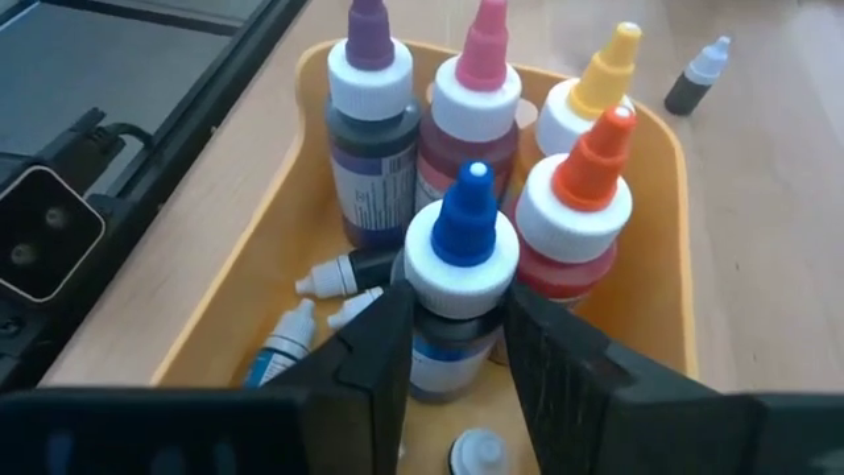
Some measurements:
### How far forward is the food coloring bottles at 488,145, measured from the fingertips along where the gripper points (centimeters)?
3.9 centimeters

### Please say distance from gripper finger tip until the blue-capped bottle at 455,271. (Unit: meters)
0.017 meters

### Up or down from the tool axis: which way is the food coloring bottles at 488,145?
up

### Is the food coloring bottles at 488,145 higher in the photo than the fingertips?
yes

